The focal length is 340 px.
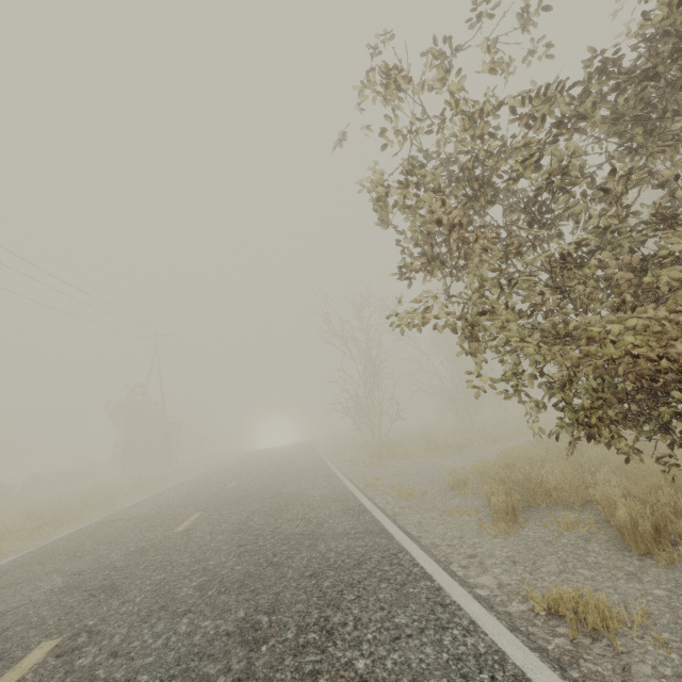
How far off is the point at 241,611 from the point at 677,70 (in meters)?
6.57

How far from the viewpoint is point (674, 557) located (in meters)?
3.26

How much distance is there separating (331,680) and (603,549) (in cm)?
333

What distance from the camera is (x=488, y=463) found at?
6941mm

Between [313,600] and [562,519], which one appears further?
[562,519]

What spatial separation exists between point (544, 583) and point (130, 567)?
519 cm

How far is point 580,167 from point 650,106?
0.91 meters

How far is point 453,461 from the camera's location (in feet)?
38.0

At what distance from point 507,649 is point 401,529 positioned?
2.86m

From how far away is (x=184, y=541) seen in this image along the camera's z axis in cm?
564

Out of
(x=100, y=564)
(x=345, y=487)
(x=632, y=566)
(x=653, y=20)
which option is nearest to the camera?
(x=653, y=20)

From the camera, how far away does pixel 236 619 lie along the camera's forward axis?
3.00 metres

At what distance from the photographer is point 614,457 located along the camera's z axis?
5.72 meters

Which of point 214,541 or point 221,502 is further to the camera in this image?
point 221,502

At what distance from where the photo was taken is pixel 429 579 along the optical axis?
132 inches

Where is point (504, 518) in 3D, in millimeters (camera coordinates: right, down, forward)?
(2323, 2520, 4844)

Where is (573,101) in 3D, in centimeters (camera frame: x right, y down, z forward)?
(205, -211, 301)

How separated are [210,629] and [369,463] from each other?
11403mm

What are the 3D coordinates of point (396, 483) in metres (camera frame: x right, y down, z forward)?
(1.48, 3.75, 9.00)

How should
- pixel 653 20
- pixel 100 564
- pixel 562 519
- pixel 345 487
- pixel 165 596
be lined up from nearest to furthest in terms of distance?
pixel 653 20, pixel 165 596, pixel 562 519, pixel 100 564, pixel 345 487

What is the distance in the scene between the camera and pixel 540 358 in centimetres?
276

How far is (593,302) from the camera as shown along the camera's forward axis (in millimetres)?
3344

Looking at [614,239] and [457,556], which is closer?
[614,239]
